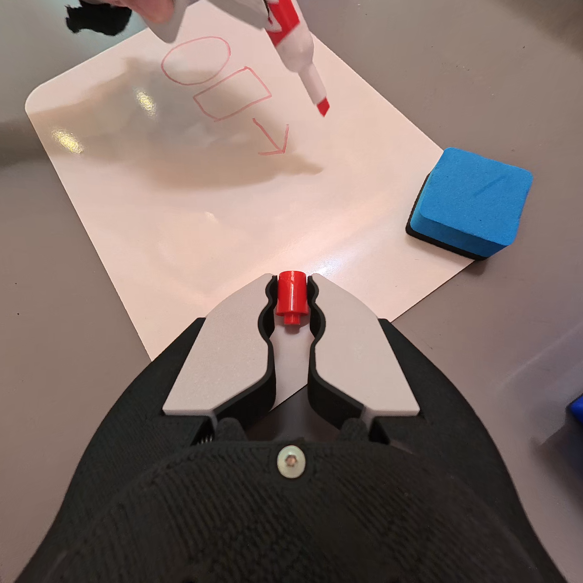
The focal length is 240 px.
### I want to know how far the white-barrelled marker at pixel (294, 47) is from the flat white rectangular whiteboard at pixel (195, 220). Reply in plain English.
The Euclidean distance from the white-barrelled marker at pixel (294, 47) to the flat white rectangular whiteboard at pixel (195, 220) measures 107 mm.

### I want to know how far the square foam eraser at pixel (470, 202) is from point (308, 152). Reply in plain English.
The Euclidean distance from the square foam eraser at pixel (470, 202) to point (308, 152) measures 107 mm.

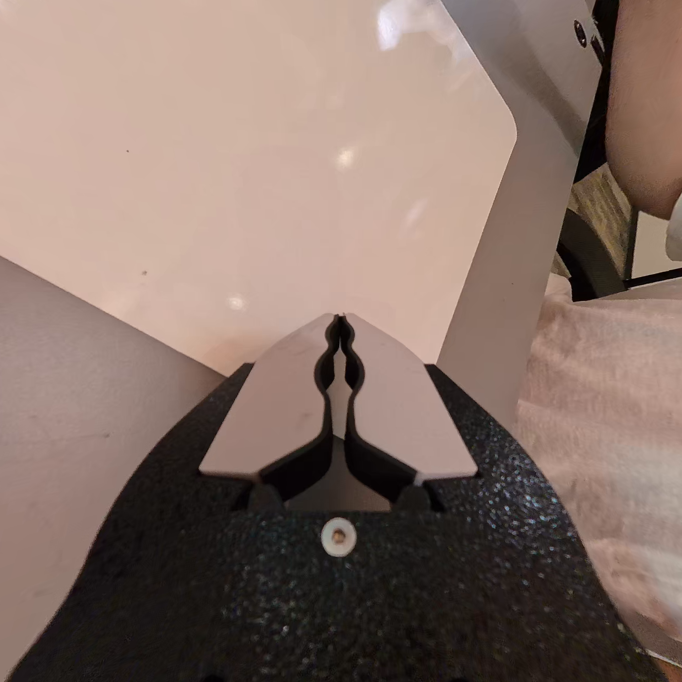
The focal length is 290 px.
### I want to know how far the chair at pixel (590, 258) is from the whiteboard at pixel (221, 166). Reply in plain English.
The Euclidean distance from the chair at pixel (590, 258) to the whiteboard at pixel (221, 166) measures 548 mm.

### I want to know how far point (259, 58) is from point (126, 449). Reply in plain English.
The Euclidean distance from point (259, 58) to point (126, 449) measures 186 mm.

